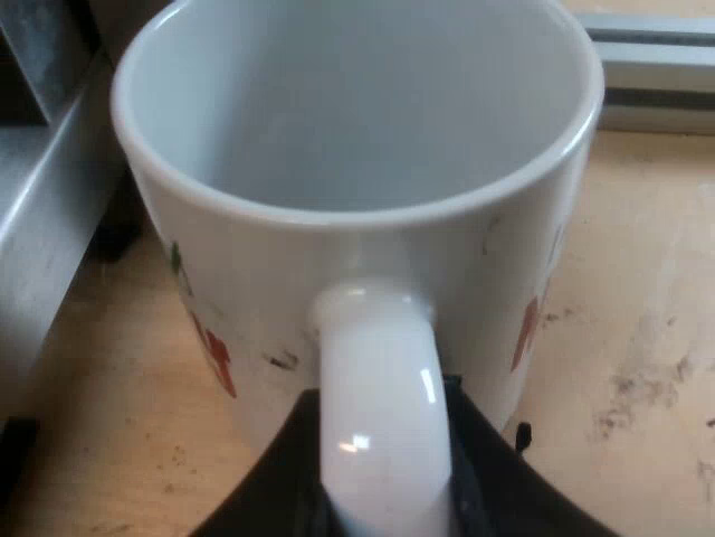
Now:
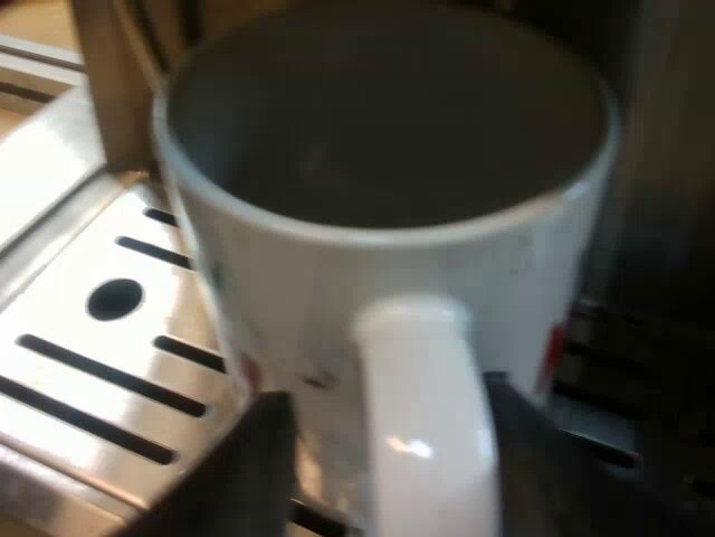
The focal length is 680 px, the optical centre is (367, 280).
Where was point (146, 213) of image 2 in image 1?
out of view
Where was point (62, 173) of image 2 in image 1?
out of view
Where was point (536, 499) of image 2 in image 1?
on the gripper
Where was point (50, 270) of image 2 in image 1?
out of view
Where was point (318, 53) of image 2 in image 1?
out of view
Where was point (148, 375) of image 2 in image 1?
out of view
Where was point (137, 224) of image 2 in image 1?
out of view
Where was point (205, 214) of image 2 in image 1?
moved
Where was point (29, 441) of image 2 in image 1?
out of view
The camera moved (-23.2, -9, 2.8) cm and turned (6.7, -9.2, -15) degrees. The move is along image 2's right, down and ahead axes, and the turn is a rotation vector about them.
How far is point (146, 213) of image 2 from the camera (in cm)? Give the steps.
In image 1: out of view, so can't triangulate
Depth by eye ≈ 25.5 cm
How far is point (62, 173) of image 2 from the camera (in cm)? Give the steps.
In image 1: out of view, so can't triangulate
Depth by eye ≈ 27.7 cm
